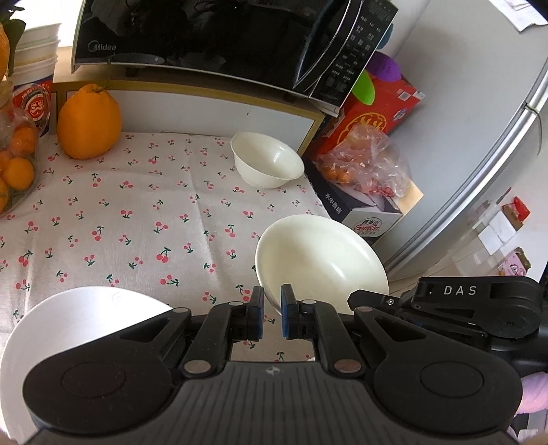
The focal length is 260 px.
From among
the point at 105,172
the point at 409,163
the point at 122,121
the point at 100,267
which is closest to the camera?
the point at 100,267

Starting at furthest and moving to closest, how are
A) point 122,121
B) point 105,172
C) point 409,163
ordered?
point 409,163
point 122,121
point 105,172

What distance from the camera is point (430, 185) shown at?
0.64 meters

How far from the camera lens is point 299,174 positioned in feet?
1.18

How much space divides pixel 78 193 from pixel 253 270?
224 mm

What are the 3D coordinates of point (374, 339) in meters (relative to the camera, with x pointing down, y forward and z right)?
(0.034, 0.071, 0.032)

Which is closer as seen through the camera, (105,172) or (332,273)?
(332,273)

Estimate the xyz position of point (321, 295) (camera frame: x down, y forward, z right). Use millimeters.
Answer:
(51, 200, 40)

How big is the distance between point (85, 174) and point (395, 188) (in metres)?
0.67

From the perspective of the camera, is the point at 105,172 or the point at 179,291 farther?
the point at 105,172

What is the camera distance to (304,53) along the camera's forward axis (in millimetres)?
324

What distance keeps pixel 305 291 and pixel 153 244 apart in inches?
6.12

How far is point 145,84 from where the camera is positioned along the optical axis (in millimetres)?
303

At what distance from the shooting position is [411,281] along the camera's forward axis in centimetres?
92.8

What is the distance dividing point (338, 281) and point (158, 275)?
0.538ft

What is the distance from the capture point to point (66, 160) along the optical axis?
0.24m

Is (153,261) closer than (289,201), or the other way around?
(153,261)

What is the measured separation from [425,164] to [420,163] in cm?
2.0

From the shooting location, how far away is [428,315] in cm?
12.6

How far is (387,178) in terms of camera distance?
2.007 feet

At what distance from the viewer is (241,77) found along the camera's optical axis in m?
0.32

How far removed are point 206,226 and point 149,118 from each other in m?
0.22

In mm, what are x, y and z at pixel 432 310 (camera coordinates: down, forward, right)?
(46, 121, 93)
